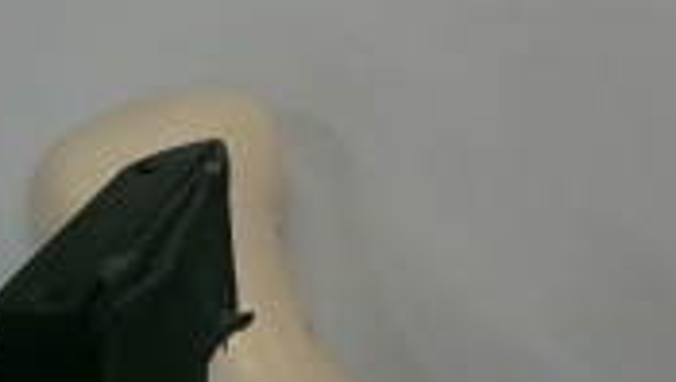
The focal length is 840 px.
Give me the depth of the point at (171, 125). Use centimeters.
Roughly 17.9 cm.
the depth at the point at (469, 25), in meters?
Roughly 0.205 m.
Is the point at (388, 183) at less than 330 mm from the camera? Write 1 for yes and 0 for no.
1
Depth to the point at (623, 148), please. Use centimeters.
Roughly 19.1 cm.
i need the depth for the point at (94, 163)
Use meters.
Roughly 0.178 m.
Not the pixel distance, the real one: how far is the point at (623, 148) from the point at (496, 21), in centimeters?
Roughly 4.5 cm.
